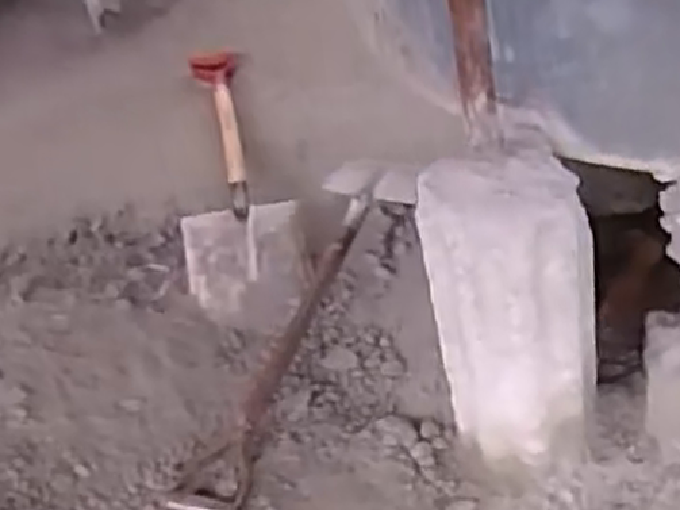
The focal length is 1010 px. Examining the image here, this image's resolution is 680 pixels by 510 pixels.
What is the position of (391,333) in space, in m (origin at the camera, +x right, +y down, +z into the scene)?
(0.097, 0.146, 1.889)

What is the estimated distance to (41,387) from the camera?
184.2 cm

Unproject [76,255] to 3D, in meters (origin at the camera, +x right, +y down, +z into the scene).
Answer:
(-0.523, 0.003, 2.176)

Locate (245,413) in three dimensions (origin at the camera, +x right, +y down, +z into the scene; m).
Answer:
(-0.156, 0.270, 1.757)

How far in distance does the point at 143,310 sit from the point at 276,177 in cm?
48.1

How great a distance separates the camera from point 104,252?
7.136 feet

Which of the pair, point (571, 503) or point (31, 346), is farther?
point (31, 346)

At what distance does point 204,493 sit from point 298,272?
1.793ft

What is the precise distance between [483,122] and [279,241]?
89.0 centimetres

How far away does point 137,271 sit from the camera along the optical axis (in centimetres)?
206.8

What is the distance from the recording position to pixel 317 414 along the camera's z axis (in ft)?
5.857

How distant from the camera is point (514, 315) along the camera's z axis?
1334 millimetres

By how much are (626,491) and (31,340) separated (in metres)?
1.062

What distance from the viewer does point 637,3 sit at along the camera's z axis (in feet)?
3.879

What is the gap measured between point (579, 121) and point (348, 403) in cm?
71.7

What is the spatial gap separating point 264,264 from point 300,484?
0.540 meters

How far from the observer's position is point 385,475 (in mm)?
1647

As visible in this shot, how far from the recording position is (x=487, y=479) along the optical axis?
1.586m

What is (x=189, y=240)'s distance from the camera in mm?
2024
